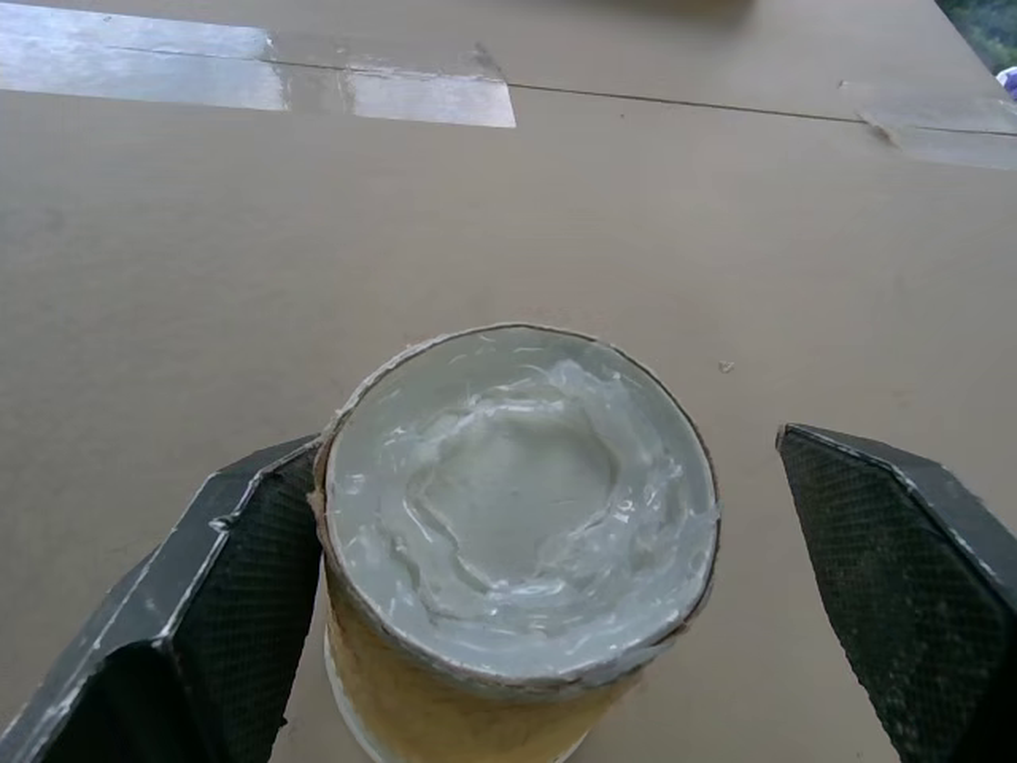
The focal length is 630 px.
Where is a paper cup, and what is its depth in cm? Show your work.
Position in the image: (518, 531)
Edges: (321, 543), (719, 543)
Apparent size = 719 − 321 = 398 px
Actual size ≈ 5.1 cm
Depth = focal length × actual size ÷ apparent size = 630 × 5.1 ÷ 398 = 8.1 cm
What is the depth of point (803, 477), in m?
0.09
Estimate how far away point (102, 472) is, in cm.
13.6
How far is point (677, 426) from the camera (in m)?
0.09
